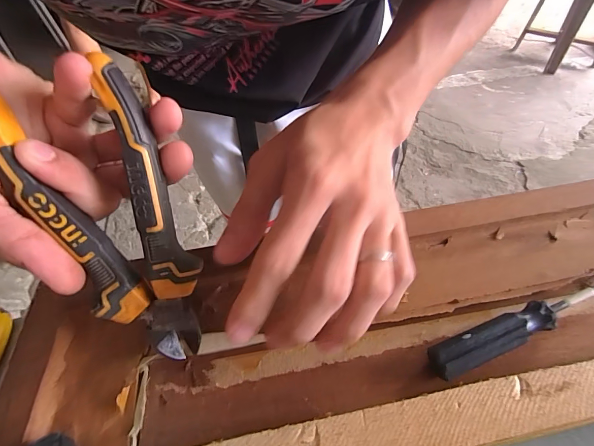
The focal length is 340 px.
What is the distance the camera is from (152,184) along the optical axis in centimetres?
16.8

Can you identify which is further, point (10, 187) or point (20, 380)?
point (20, 380)

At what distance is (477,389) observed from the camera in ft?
0.502

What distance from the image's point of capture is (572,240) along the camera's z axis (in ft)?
0.672

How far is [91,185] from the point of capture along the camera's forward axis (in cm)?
17.3

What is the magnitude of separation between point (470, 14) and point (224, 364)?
27.6 cm

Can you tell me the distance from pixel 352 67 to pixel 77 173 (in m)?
0.310

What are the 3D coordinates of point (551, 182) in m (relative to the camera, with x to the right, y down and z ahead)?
(0.985, -0.155, 1.205)

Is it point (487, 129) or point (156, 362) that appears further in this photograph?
point (487, 129)

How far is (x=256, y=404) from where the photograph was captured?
17.1 centimetres

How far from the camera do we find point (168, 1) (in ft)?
0.672

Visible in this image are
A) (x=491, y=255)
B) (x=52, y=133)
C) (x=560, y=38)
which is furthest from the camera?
(x=560, y=38)

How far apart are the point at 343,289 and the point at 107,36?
0.247 m

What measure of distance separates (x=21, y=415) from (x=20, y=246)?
0.086 meters

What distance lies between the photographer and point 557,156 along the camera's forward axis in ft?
4.344

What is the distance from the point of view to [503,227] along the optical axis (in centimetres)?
21.4

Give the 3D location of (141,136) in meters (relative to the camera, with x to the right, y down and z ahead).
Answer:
(-0.071, -0.040, 0.166)

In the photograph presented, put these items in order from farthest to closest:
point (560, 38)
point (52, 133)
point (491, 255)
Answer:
point (560, 38), point (491, 255), point (52, 133)

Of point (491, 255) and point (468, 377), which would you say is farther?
point (491, 255)

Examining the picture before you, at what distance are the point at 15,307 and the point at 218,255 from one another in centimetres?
129.6

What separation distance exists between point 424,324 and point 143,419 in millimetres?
152

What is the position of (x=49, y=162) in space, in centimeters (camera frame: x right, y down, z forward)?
(-10.9, -2.7, 16.2)

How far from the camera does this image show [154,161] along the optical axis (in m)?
0.170
